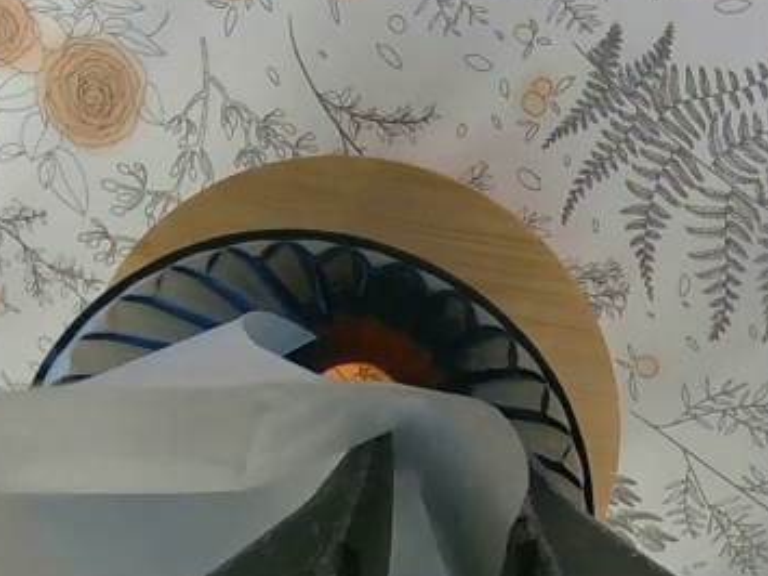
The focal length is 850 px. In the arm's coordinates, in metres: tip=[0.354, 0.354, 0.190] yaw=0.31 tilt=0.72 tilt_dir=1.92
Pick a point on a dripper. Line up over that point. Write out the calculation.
Dripper: at (191, 291)
Going straight down, the gripper lands at: (457, 322)
Error right in the image ≈ -0.043 m
Error up in the image ≈ 0.029 m
Image right, in the arm's axes = (cos(yaw), sin(yaw)) = (cos(0.31), sin(0.31)) = (0.952, 0.305)
Image up, in the arm's axes = (-sin(yaw), cos(yaw)) = (-0.305, 0.952)
Move = error right · image right + error up · image up = -0.043 · (0.952, 0.305) + 0.029 · (-0.305, 0.952) = (-0.050, 0.014) m
Target = tip + move = (0.354, 0.354) + (-0.050, 0.014) = (0.304, 0.368) m
Distance to move = √((-0.050)² + 0.014²) = 0.052 m
Lined up before moving (within 0.02 m)? 0.052 ≥ 0.02, so no
